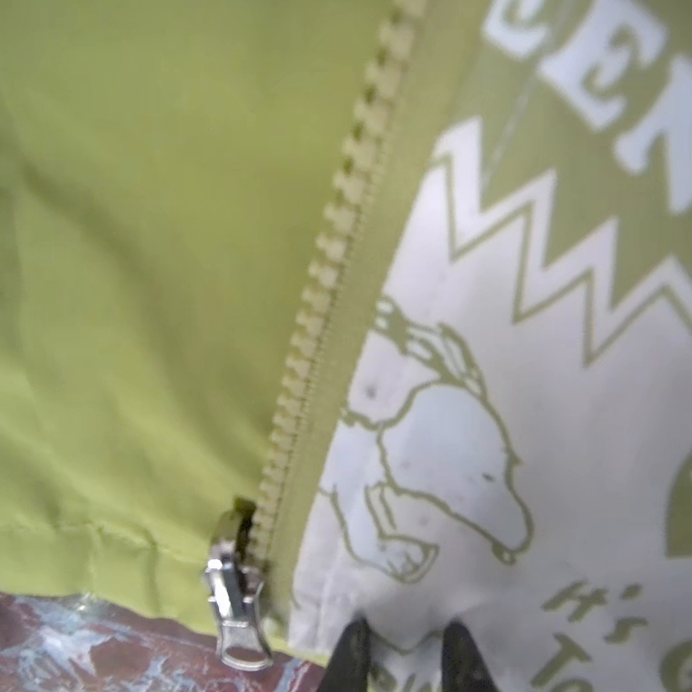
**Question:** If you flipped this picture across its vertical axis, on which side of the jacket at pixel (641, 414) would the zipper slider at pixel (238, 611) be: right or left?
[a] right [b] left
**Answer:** a

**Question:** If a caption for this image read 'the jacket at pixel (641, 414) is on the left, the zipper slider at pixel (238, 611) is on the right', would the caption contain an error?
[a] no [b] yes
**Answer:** b

